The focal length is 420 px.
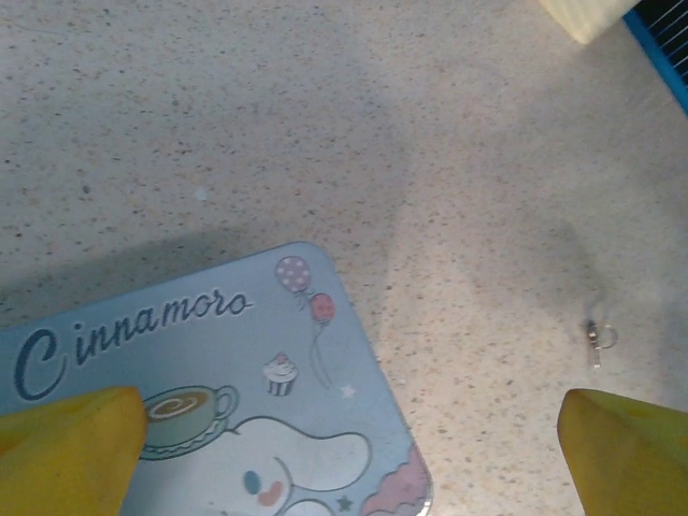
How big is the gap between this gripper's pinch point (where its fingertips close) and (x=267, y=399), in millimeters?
80

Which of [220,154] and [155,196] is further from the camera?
[220,154]

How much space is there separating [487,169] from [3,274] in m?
0.353

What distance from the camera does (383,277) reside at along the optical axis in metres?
0.291

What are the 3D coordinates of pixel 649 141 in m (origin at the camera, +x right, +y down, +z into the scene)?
(0.368, -0.140, 0.498)

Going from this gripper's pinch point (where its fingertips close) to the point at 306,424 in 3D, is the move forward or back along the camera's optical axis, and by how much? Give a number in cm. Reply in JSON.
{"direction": "forward", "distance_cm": 7.2}

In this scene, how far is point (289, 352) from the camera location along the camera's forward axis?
0.567 feet

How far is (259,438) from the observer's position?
15.7 centimetres

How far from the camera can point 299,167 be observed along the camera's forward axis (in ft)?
0.985

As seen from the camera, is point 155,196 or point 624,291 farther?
point 624,291

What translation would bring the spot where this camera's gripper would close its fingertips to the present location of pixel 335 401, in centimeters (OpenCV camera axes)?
(-0.5, 2.5, 7.9)

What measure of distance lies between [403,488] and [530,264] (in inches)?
9.35

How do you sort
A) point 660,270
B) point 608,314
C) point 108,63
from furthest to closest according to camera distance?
point 660,270 → point 608,314 → point 108,63

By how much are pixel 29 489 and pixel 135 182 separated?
0.222 metres

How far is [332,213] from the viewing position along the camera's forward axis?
0.971 ft

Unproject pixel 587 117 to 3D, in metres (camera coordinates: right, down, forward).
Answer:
(0.274, -0.157, 0.466)

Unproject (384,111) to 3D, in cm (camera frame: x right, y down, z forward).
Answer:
(3.4, -12.3, 35.2)

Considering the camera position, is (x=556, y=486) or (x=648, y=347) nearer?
(x=556, y=486)

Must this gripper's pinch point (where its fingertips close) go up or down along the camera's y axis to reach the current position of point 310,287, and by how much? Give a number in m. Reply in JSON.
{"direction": "up", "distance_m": 0.021}

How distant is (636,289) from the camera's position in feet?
1.265

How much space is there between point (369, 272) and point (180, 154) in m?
0.147

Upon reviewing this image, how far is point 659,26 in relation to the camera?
2.056 feet

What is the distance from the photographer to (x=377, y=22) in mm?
395

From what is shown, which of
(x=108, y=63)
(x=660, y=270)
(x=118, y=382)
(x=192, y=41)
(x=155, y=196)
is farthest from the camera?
(x=660, y=270)

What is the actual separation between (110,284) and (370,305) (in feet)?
0.510

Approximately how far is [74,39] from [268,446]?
0.287 metres

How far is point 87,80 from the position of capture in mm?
266
